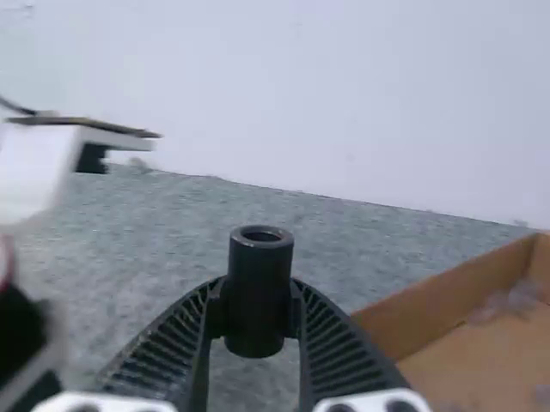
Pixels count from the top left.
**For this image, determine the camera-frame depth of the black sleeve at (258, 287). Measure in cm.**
11.6 centimetres

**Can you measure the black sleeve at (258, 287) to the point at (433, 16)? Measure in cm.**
40.5 centimetres

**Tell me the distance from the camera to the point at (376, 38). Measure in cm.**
43.8 centimetres

